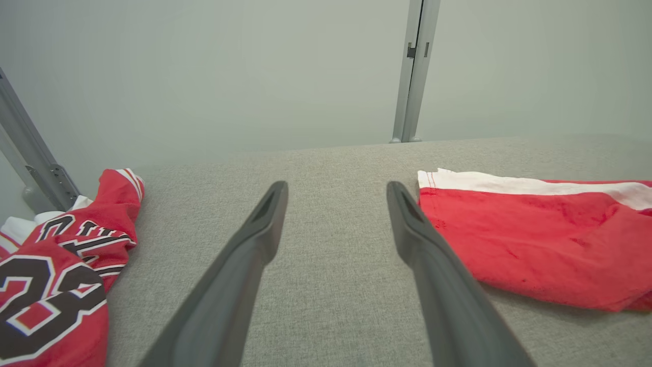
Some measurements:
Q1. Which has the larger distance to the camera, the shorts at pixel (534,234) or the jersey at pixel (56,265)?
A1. the shorts

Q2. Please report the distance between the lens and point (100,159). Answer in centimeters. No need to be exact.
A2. 68 centimetres

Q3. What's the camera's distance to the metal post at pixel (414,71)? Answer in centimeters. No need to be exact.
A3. 66 centimetres

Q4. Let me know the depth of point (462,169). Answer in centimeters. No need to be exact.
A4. 34 centimetres

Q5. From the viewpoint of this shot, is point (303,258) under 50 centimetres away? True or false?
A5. true

